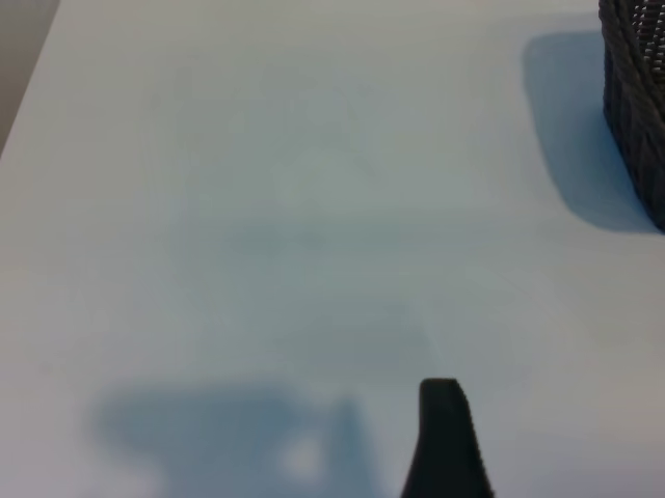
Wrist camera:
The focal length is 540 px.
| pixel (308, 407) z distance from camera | 0.24m |
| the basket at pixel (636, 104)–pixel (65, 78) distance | 0.35m |
